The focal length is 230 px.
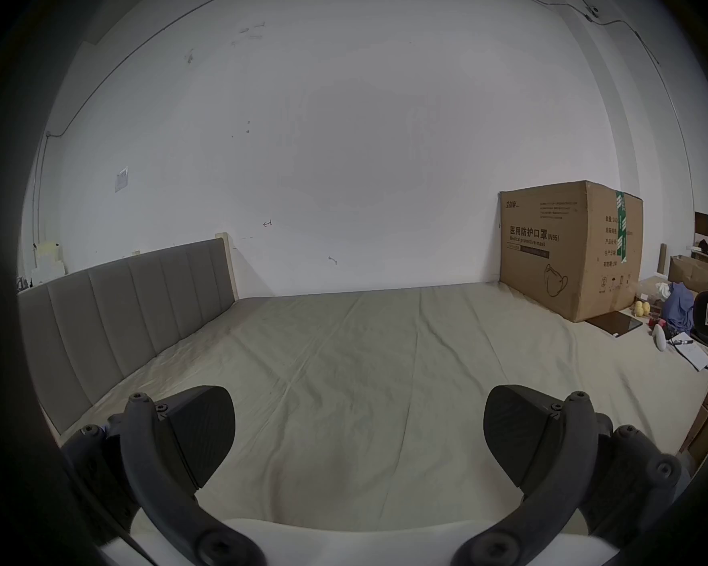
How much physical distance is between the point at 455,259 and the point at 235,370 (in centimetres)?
108.1

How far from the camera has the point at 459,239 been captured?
107.9 cm

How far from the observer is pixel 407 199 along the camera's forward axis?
104.3 cm

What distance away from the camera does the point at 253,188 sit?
41.61 inches

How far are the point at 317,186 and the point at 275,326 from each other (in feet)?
2.269

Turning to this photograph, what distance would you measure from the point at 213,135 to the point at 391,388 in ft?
4.879

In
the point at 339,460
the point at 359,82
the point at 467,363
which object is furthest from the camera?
the point at 359,82

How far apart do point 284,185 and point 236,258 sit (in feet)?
1.581

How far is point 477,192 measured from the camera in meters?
1.007

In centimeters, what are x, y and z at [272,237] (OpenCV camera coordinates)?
(-42.3, -23.4, 112.3)

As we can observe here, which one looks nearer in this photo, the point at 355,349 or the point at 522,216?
the point at 355,349

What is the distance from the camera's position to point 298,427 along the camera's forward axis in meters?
0.355

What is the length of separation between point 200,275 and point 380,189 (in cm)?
93.3

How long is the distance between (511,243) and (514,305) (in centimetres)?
38.8

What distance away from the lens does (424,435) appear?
0.316 meters

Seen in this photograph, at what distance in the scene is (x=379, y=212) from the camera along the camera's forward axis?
3.498 ft

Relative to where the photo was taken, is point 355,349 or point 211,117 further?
point 211,117

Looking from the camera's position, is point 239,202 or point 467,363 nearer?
point 467,363

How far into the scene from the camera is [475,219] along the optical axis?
1047mm

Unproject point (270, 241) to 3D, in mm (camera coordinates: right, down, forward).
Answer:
(-436, -217, 1129)

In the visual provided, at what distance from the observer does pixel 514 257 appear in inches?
37.29

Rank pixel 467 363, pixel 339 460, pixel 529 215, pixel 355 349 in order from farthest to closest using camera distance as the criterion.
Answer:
pixel 529 215 → pixel 355 349 → pixel 467 363 → pixel 339 460

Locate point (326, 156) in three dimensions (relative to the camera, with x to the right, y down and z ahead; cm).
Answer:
(-14.0, -61.8, 100.4)
